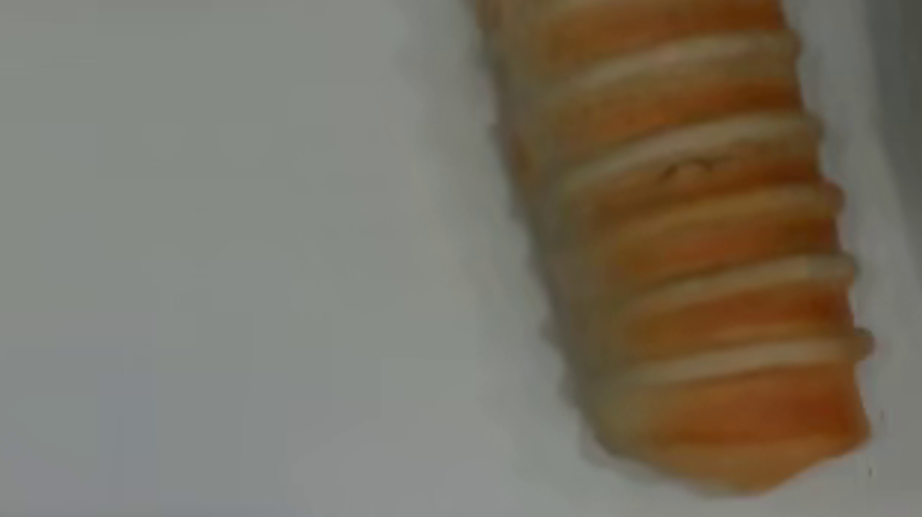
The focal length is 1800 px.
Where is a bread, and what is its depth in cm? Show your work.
Pixel: (672, 155)
Opposite edges: (519, 205), (819, 122)
Size in pixels = sqrt((819 - 519)**2 + (205 - 122)**2) = 311 px
Actual size ~ 6.2 cm
Distance = focal length * actual size / size in pixels = 1800 * 6.2 / 311 = 35.9 cm
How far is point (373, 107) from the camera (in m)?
0.384
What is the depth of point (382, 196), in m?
0.379
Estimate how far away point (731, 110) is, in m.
0.343
